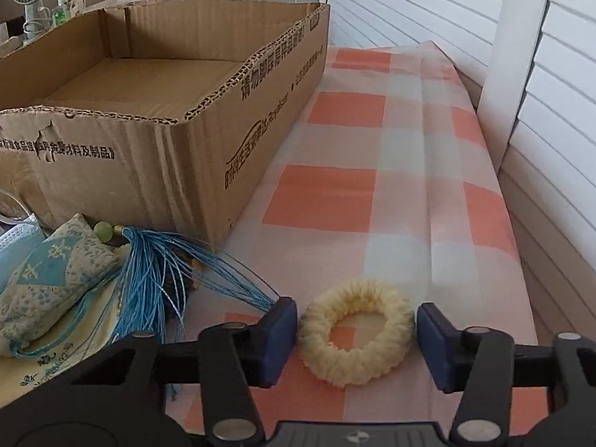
<question>check: width of the cream fuzzy hair scrunchie at pixel (342, 368) < 2.5 cm? Write 1 for yes and 0 for no.</question>
<answer>0</answer>
<question>Range to the cardboard box at pixel (135, 134)?</question>
<answer>14.1 cm.</answer>
